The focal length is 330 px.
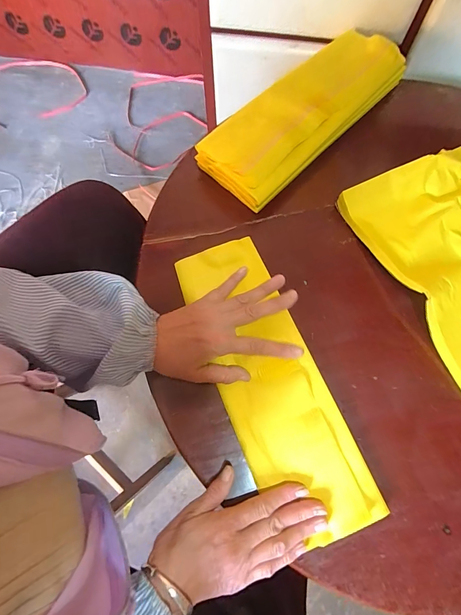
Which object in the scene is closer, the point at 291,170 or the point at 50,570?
the point at 50,570

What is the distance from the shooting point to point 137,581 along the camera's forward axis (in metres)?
0.31

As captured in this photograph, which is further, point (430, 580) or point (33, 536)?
point (430, 580)

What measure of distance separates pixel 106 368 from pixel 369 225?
0.38 meters

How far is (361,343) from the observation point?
0.41 m

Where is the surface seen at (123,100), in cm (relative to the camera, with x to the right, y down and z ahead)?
(-38.6, -74.9, 118.4)

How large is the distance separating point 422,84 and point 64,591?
2.579 feet

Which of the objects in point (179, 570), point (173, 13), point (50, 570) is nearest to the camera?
point (50, 570)

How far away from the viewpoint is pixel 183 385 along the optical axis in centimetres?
38.0

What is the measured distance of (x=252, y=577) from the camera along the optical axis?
1.076ft

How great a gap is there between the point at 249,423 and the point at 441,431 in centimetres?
22.2

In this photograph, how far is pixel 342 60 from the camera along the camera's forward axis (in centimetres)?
51.1

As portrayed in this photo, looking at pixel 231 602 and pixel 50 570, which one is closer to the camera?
pixel 50 570

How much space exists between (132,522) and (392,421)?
68.7 cm

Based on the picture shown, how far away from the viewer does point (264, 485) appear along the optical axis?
0.36m

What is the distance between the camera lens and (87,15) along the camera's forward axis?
3.620ft

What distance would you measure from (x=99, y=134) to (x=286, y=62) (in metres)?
0.80

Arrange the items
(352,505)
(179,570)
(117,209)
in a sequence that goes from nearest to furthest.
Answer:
1. (179,570)
2. (352,505)
3. (117,209)

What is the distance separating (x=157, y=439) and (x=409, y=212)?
0.75 metres

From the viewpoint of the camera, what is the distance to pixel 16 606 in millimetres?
188

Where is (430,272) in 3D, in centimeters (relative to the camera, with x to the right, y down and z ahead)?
(25.9, -4.6, 42.3)

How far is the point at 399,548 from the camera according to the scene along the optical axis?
0.34m

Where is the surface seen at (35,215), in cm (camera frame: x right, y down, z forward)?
(-26.9, -12.7, 45.0)
